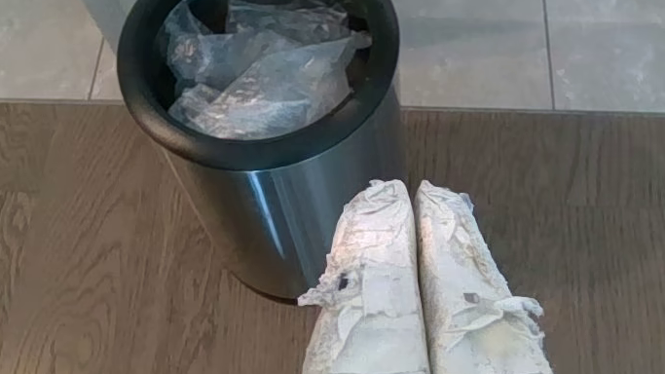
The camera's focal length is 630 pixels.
1. How far away from the viewer does the spot at (36, 195) sit? Use a full sentence.
The camera's distance to the spot at (36, 195) comes out to 32.5 in.
2. Would you say the spot at (51, 281) sits under 14 in away from the camera? Reply YES or NO.
NO
3. Please tell me the depth of the spot at (257, 83) as seen from the camera. Use a full sentence.
The spot at (257, 83) is at a depth of 18.8 in.
